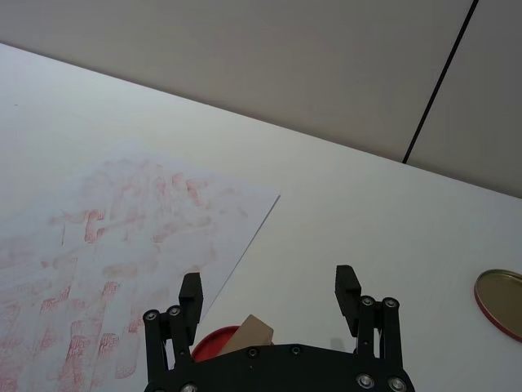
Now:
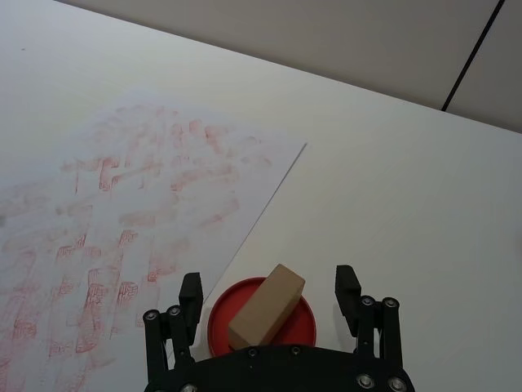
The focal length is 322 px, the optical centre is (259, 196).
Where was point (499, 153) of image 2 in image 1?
[453, 202]
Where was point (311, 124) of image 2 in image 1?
[285, 177]
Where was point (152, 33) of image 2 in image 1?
[140, 90]
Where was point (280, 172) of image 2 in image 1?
[255, 223]
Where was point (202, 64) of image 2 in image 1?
[185, 119]
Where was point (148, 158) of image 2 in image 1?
[132, 210]
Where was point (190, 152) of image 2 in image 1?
[172, 204]
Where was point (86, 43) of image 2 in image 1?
[76, 99]
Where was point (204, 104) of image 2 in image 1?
[186, 158]
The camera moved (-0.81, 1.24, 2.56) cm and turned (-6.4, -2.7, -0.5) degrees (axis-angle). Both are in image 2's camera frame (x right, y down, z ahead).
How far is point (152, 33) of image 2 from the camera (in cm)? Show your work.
Match in image 1: (140, 90)
Lens distortion: small
With the camera's turn undone = (140, 90) rotated by (6.4, 2.7, 0.5) degrees = (153, 50)
Parallax in y = 50 - 33 = 17 px
Pixels from centre = 50 - 196 = -146 px
Depth = (focal length × move down - pixels from centre × move ahead) / parallax = (322 × 1.24 - (-146) × 2.56) / 17 = (399.28 - (-373.76)) / 17 = 773.04 / 17 = 45.5 cm
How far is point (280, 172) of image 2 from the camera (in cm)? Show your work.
Match in image 1: (255, 223)
Lens distortion: small
With the camera's turn undone = (255, 223) rotated by (6.4, 2.7, 0.5) degrees = (270, 187)
Parallax in y = 187 - 172 = 15 px
Pixels from centre = 187 - 196 = -9 px
Depth = (focal length × move down - pixels from centre × move ahead) / parallax = (322 × 1.24 - (-9) × 2.56) / 15 = (399.28 - (-23.04)) / 15 = 422.32 / 15 = 28.2 cm
